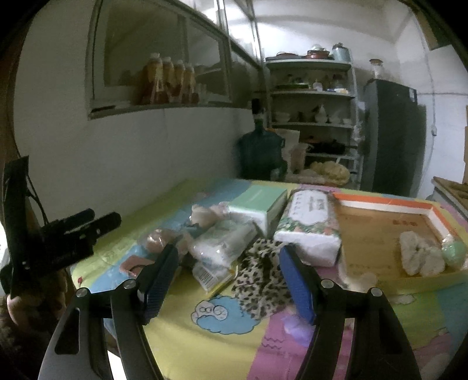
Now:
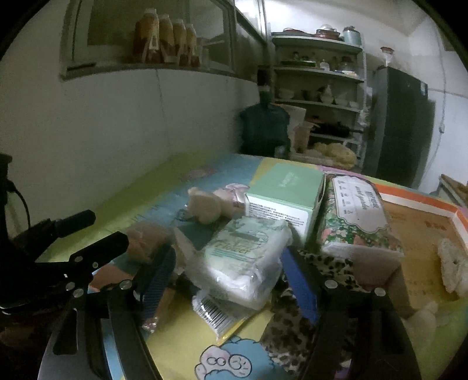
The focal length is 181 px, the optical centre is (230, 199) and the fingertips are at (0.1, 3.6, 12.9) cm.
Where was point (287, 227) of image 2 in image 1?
[251, 224]
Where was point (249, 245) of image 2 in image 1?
[224, 232]
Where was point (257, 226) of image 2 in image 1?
[231, 223]
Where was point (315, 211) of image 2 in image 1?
[271, 213]
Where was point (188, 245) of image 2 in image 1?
[190, 238]
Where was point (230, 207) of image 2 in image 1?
[221, 217]
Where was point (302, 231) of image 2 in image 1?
[262, 226]
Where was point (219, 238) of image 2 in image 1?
[208, 231]
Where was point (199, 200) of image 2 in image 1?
[199, 212]
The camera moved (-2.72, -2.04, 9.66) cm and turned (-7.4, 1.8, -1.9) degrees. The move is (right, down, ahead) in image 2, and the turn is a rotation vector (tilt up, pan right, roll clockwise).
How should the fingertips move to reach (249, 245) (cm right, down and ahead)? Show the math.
Same point in image 1: (224, 232)
Lens distortion: small
Without the rotation = (224, 232) rotated by (7.4, -1.8, 1.9) degrees = (218, 208)
Shift in y = 208 - 245 = -37 px
Pixels from centre = 208 - 199 = 9 px
Depth = (focal length * move down - pixels from centre * move ahead) / shift = (181 * (-2.04) - 9 * 9.66) / (-37) = (-369.24 - 86.94) / (-37) = -456.18 / (-37) = 12.3 cm
Right of the camera = (x - centre x) * depth / focal length = (249 - 230) * 12.3 / 181 = 1.3 cm
Down from the camera = (y - centre y) * depth / focal length = (245 - 199) * 12.3 / 181 = 3.1 cm
From the fingertips = (right, down, depth) - fingertips = (1.3, 3.1, 12.3) - (0.1, 3.6, 12.9) = (1.2, -0.5, -0.6) cm
If I closed now, would that point be between the fingertips? yes
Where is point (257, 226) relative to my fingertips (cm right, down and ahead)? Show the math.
Same point in image 1: (231, 223)
Lens distortion: small
Without the rotation = (231, 223) rotated by (7.4, -1.8, 1.9) degrees = (225, 199)
Shift in x = 225 - 257 = -32 px
Pixels from centre = 225 - 230 = -5 px
Depth = (focal length * move right - pixels from centre * move ahead) / shift = (181 * (-2.72) - (-5) * 9.66) / (-32) = (-492.32 - (-48.3)) / (-32) = -444.02 / (-32) = 13.9 cm
Right of the camera = (x - centre x) * depth / focal length = (257 - 230) * 13.9 / 181 = 2.1 cm
Down from the camera = (y - centre y) * depth / focal length = (226 - 199) * 13.9 / 181 = 2.1 cm
From the fingertips = (right, down, depth) - fingertips = (2.1, 2.1, 13.9) - (0.1, 3.6, 12.9) = (2.0, -1.5, 1.0) cm
If I closed now, would that point be between the fingertips? maybe
